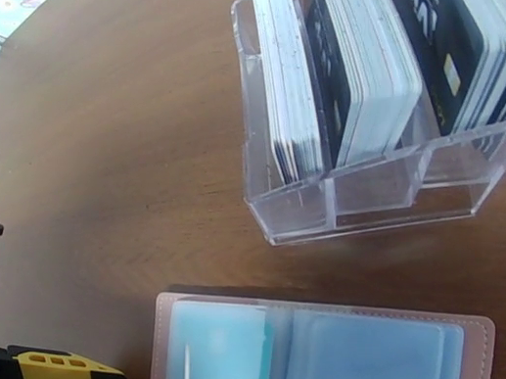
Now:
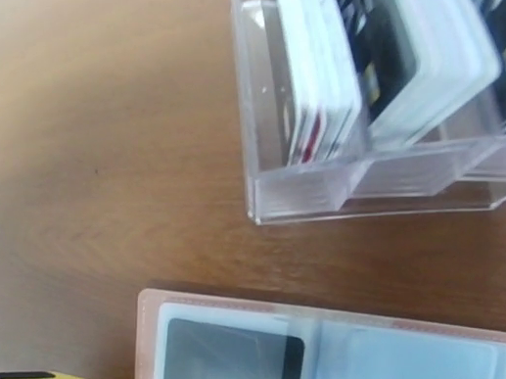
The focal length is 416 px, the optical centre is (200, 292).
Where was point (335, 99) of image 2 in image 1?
[301, 133]
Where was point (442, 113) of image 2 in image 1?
[395, 131]
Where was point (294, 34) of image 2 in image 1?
[272, 83]
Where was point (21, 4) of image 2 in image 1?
[80, 56]
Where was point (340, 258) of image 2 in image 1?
[340, 270]
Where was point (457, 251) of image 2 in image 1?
[442, 257]
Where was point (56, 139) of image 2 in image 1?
[114, 179]
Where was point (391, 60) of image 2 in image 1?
[338, 94]
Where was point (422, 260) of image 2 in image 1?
[410, 267]
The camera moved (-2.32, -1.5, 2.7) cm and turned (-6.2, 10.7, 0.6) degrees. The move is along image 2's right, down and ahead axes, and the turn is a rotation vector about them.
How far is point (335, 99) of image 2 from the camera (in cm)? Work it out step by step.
In image 1: (301, 133)
Lens distortion: too large to triangulate
Estimated depth ≈ 8.5 cm
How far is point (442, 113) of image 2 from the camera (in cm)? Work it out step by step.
In image 1: (395, 131)
Lens distortion: too large to triangulate
Estimated depth ≈ 7.8 cm
